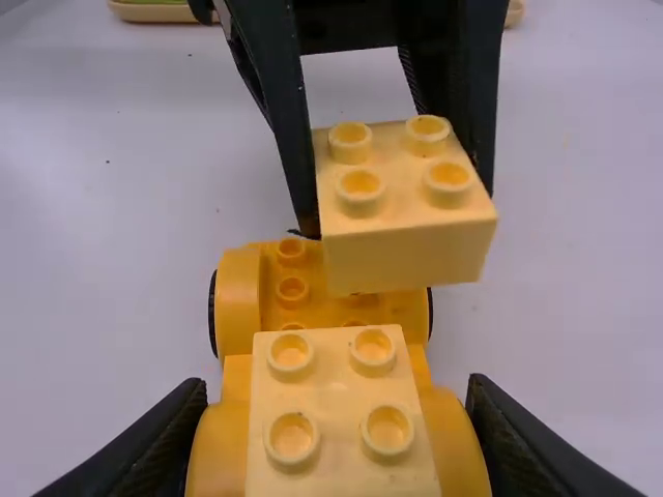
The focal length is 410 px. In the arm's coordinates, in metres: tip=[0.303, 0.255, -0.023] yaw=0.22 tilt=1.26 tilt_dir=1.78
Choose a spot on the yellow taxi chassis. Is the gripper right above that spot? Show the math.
Yellow taxi chassis: pixel (239, 300)
Spot straight below the gripper: (335, 402)
Error right in the image: about -0.024 m
Error up in the image: about 0.020 m
Image right, in the arm's axes = (cos(yaw), sin(yaw)) = (cos(0.22), sin(0.22)) = (0.976, 0.218)
Image up, in the arm's axes = (-sin(yaw), cos(yaw)) = (-0.218, 0.976)
Move = error right * image right + error up * image up = -0.024 * (0.976, 0.218) + 0.020 * (-0.218, 0.976) = (-0.028, 0.014) m
Goal = tip + move = (0.303, 0.255) + (-0.028, 0.014) = (0.275, 0.269) m
Distance to move = sqrt((-0.028)^2 + 0.014^2) = 0.031 m
Lined up (within 0.02 m)? 0.031 >= 0.02, so no
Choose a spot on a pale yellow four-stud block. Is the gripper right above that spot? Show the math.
Pale yellow four-stud block: pixel (335, 413)
Spot straight below the gripper: (335, 402)
Error right in the image: about -0.002 m
Error up in the image: about -0.012 m
Image right, in the arm's axes = (cos(yaw), sin(yaw)) = (cos(0.22), sin(0.22)) = (0.976, 0.218)
Image up, in the arm's axes = (-sin(yaw), cos(yaw)) = (-0.218, 0.976)
Move = error right * image right + error up * image up = -0.002 * (0.976, 0.218) + (-0.012) * (-0.218, 0.976) = (0.001, -0.012) m
Goal = tip + move = (0.303, 0.255) + (0.001, -0.012) = (0.304, 0.243) m
Distance to move = sqrt(0.001^2 + (-0.012)^2) = 0.012 m
Lined up (within 0.02 m)? 0.012 < 0.02, so yes
